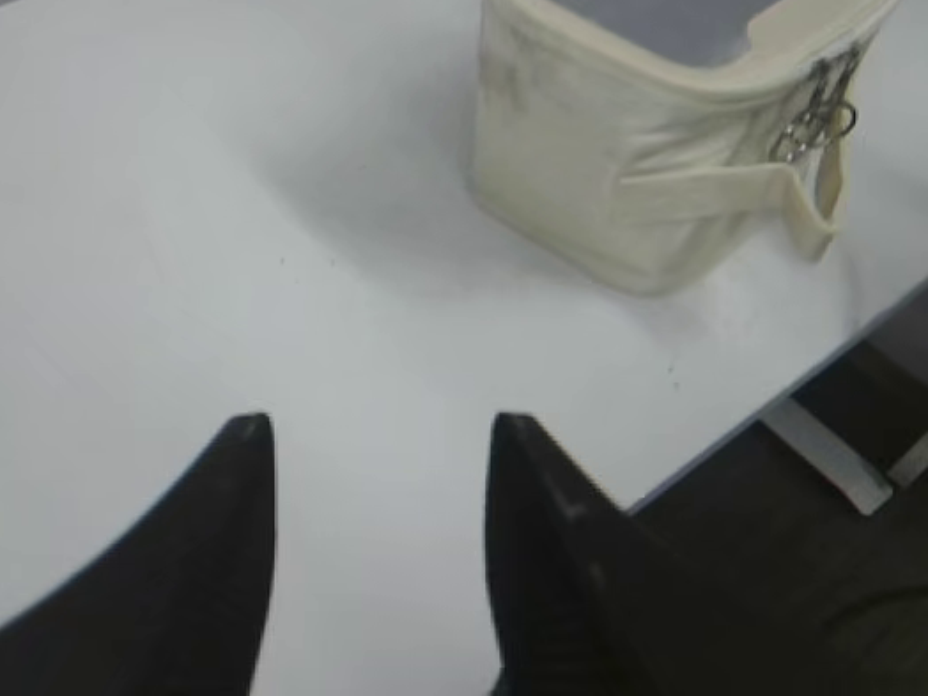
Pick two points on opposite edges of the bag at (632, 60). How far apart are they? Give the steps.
True span ≈ 18.9 cm
Endpoints: (480, 18), (854, 121)
Span in pixels = √((854 − 480)² + (121 − 18)²) = 388 px
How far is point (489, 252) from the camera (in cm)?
47.6
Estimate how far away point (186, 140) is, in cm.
54.9
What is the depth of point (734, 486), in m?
1.177
